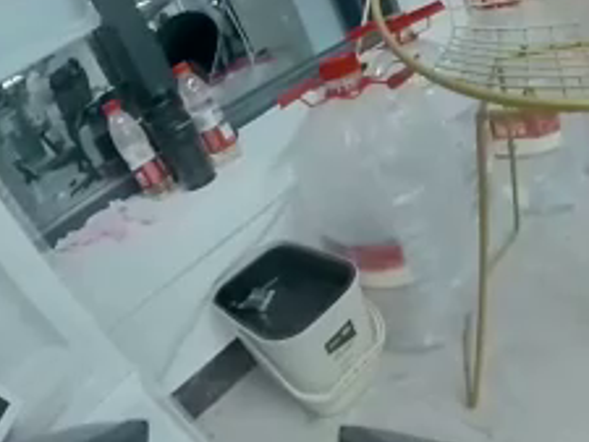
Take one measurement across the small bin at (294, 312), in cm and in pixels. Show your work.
Real size ~ 31.8 cm
Edge pixels: (256, 253), (363, 386)
Apparent size = sqrt((363 - 256)**2 + (386 - 253)**2) = 171 px
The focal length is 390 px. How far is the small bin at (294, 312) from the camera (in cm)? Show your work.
Depth = focal length * real size / apparent size = 390 * 31.8 / 171 = 72.5 cm
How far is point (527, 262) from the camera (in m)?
0.709
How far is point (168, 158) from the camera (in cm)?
77.3
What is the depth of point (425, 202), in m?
0.545
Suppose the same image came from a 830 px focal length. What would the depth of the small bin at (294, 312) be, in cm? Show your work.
Depth = focal length * real size / apparent size = 830 * 31.8 / 171 = 154.4 cm
